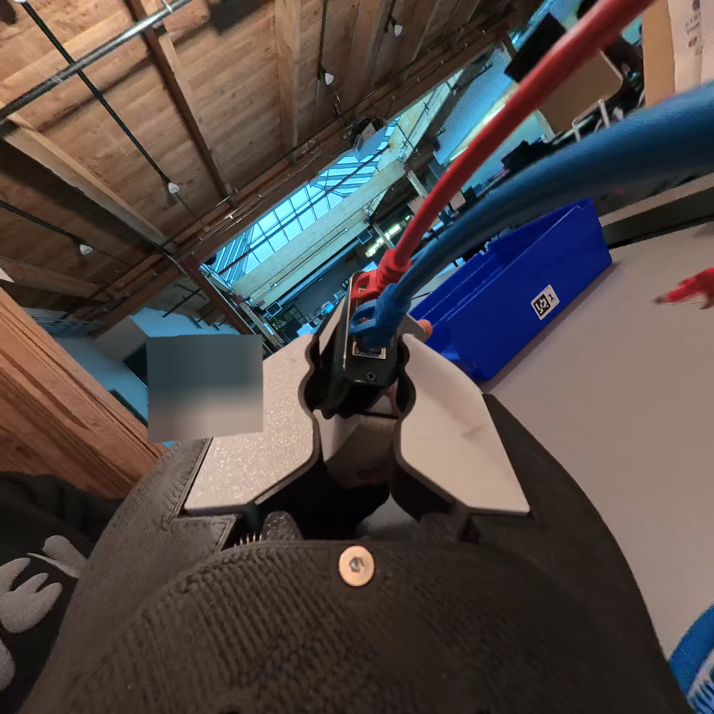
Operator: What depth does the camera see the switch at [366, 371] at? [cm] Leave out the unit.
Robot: 11.1
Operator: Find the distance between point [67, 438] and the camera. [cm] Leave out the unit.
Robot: 60.6
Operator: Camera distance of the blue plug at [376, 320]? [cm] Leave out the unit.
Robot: 10.0
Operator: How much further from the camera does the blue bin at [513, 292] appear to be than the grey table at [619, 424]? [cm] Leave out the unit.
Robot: 15.7
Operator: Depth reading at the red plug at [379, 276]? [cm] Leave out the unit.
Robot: 10.8
